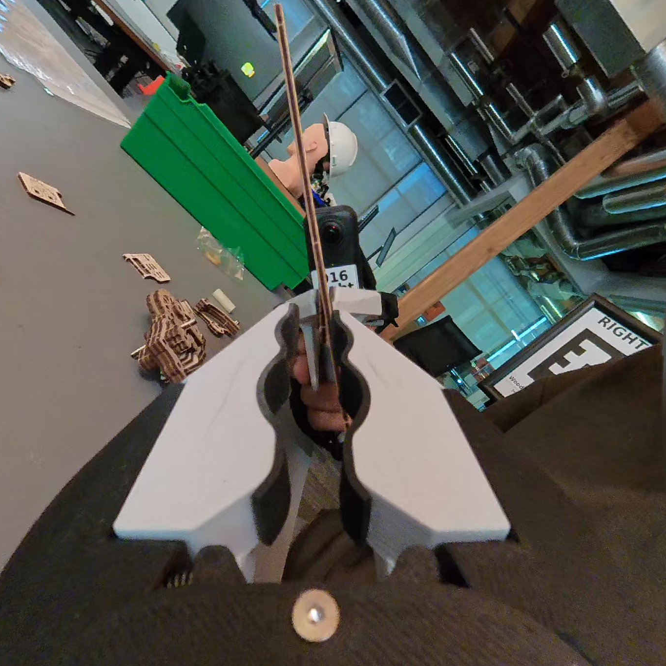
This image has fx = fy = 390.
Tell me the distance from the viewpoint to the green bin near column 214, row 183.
0.512 m
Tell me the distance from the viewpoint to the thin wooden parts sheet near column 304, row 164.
0.171 m
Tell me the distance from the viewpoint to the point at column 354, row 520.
0.075 m
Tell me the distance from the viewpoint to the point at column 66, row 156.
0.336 m
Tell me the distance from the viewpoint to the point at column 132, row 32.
2.167 m
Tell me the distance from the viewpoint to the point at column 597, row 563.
0.060 m
